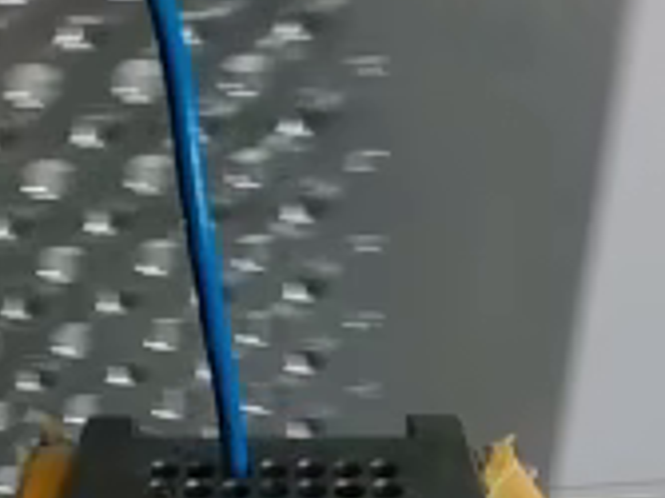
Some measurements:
In this image, which is closer: the surface at <376, 392> or the surface at <447, 113>?

The surface at <447, 113>.

In this image, which is closer: the surface at <236, 77> or the surface at <487, 288>?

The surface at <236, 77>.

Is the surface at <296, 296> in excess of 130 mm from the lens? Yes or no?

Yes.

is the surface at <5, 448> further away than 700 mm from cam
Yes or no?

No.

How much distance lies between the surface at <447, 113> and the surface at <236, 77>, point to point? Answer in mm.

About 42 mm.

Say the depth of the surface at <559, 316>. Answer in mm.

About 268 mm.

What is the distance between the surface at <296, 296> and the surface at <5, 448>, measured point to point? Answer in mm.

About 77 mm.

